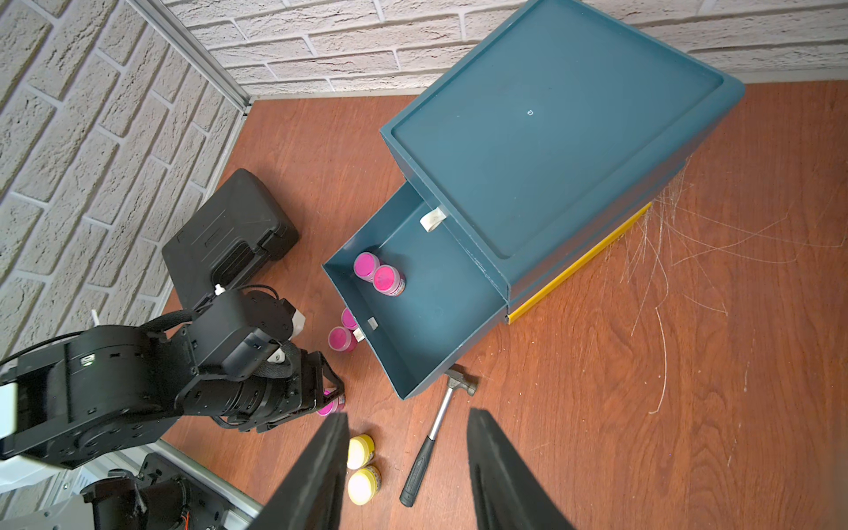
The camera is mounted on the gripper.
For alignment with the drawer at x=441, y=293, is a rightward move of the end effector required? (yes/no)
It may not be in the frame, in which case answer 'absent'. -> yes
